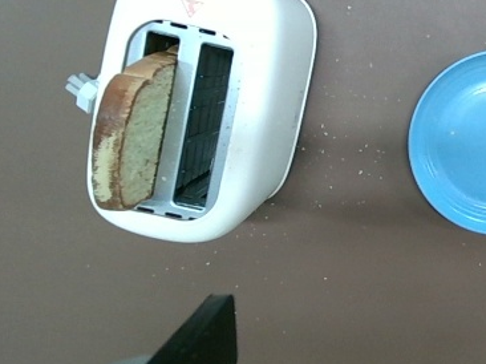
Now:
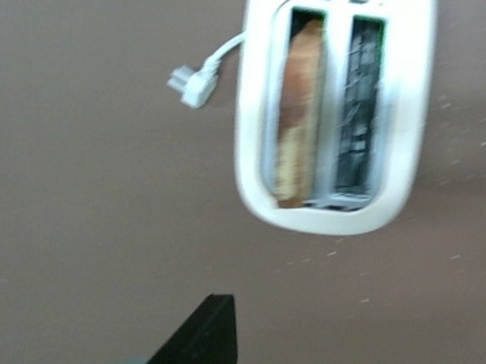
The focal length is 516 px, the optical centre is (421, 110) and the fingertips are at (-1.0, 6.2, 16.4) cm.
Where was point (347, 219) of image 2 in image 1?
[181, 227]
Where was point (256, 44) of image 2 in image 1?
[112, 61]
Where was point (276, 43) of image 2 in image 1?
[130, 61]
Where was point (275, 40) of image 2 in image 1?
[129, 59]
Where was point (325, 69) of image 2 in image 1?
[175, 88]
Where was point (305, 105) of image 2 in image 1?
[126, 118]
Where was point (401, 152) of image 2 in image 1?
[237, 169]
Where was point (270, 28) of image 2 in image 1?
[125, 48]
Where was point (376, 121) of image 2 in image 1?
[219, 140]
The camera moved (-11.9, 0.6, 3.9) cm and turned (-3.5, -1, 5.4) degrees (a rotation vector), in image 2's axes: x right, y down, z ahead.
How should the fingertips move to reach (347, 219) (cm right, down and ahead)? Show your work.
Match in image 1: (181, 227)
Lens distortion: small
Without the rotation = (181, 227) rotated by (3.5, 1, -5.4) degrees = (205, 215)
Shift in x = 205 - 347 = -142 px
Pixels from centre = 205 - 421 = -216 px
Depth = (focal length × move right - pixels from centre × move ahead) / shift = (516 × (-11.9) - (-216) × 3.9) / (-142) = (-6140.4 - (-842.4)) / (-142) = -5298 / (-142) = 37.3 cm
Right of the camera = (x - centre x) × depth / focal length = (347 - 421) × 37.3 / 516 = -5.3 cm
Down from the camera = (y - centre y) × depth / focal length = (219 - 110) × 37.3 / 516 = 7.9 cm
Offset = (right, down, depth) - fingertips = (-5.3, 7.9, 37.3) - (-1.0, 6.2, 16.4) = (-4.3, 1.7, 20.9) cm
Between the fingers? no
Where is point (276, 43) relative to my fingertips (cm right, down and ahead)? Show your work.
Match in image 1: (130, 61)
Lens distortion: small
Without the rotation = (130, 61) rotated by (3.5, 1, -5.4) degrees = (135, 57)
Shift in x = 135 - 276 = -141 px
Pixels from centre = 135 - 421 = -286 px
Depth = (focal length × move right - pixels from centre × move ahead) / shift = (516 × (-11.9) - (-286) × 3.9) / (-141) = (-6140.4 - (-1115.4)) / (-141) = -5025 / (-141) = 35.6 cm
Right of the camera = (x - centre x) × depth / focal length = (276 - 421) × 35.6 / 516 = -10.0 cm
Down from the camera = (y - centre y) × depth / focal length = (43 - 110) × 35.6 / 516 = -4.6 cm
Offset = (right, down, depth) - fingertips = (-10.0, -4.6, 35.6) - (-1.0, 6.2, 16.4) = (-9.0, -10.8, 19.2) cm
Between the fingers? no
